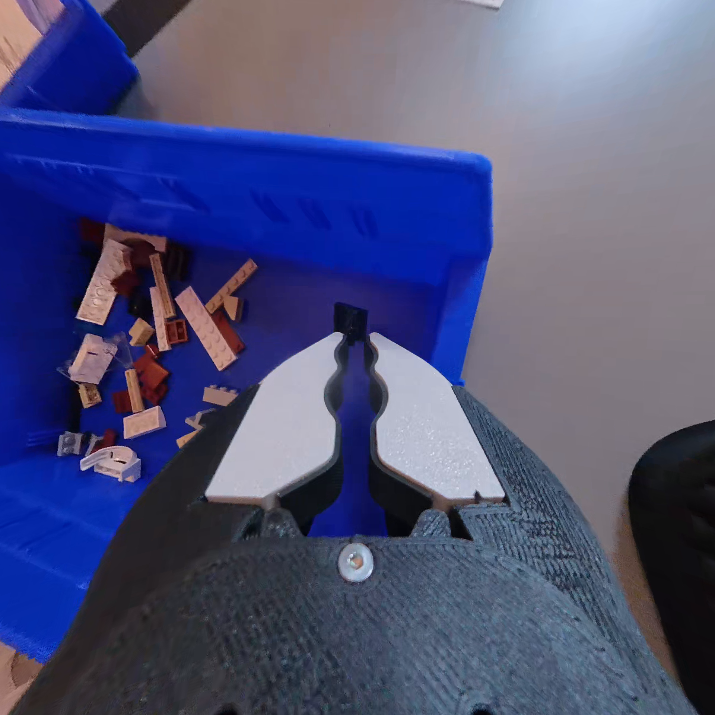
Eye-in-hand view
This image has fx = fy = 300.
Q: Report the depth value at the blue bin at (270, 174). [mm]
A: Roughly 115 millimetres
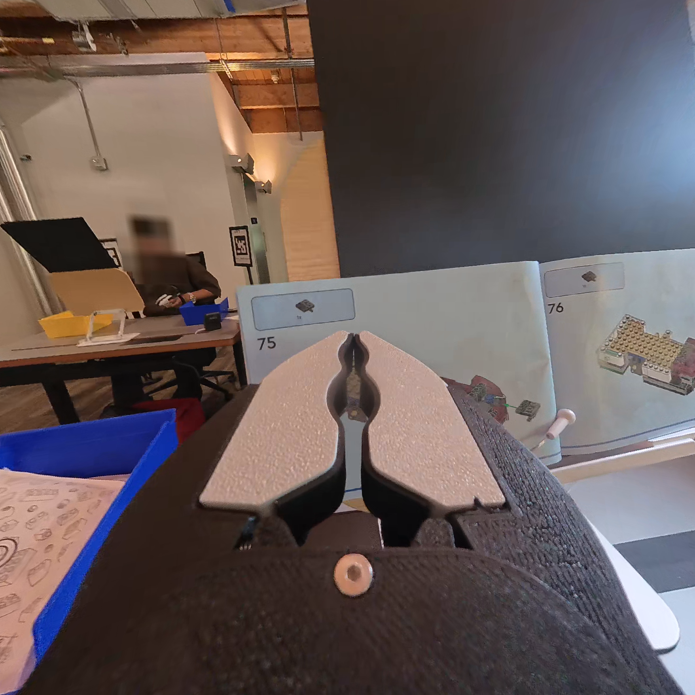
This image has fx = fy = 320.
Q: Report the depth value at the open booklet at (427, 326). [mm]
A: Roughly 183 millimetres
